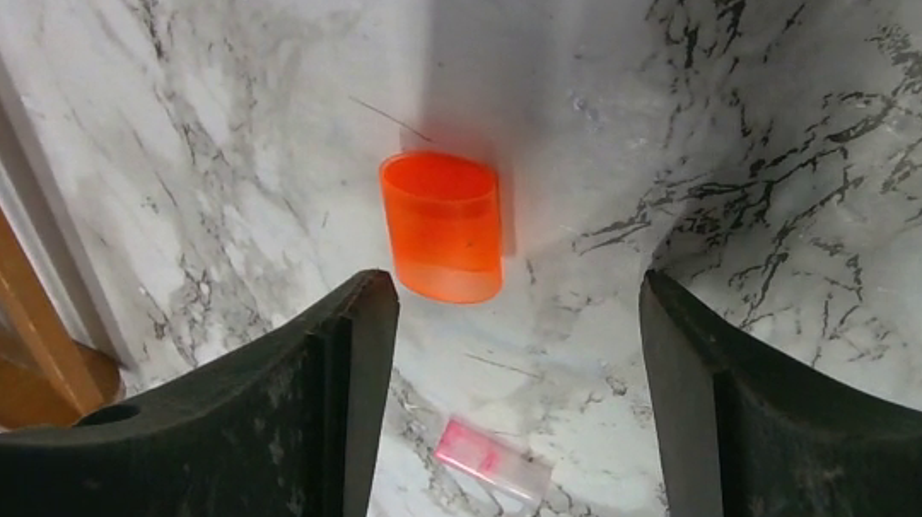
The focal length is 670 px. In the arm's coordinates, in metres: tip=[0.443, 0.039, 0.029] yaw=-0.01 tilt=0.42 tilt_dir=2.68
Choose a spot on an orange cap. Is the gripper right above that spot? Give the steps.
Orange cap: at (439, 197)
Where the gripper would land: (536, 253)
Offset right in the picture ≈ -0.016 m
Offset up in the picture ≈ 0.023 m
Picture right, in the arm's axes = (cos(yaw), sin(yaw)) = (cos(-0.01), sin(-0.01)) = (1.000, -0.010)
Picture up, in the arm's axes = (-sin(yaw), cos(yaw)) = (0.010, 1.000)
Move = offset right × picture right + offset up × picture up = -0.016 × (1.000, -0.010) + 0.023 × (0.010, 1.000) = (-0.016, 0.023) m
Target = tip + move = (0.443, 0.039) + (-0.016, 0.023) = (0.427, 0.062) m
Distance to move = √((-0.016)² + 0.023²) = 0.028 m
Lined up (within 0.02 m)? 0.028 ≥ 0.02, so no
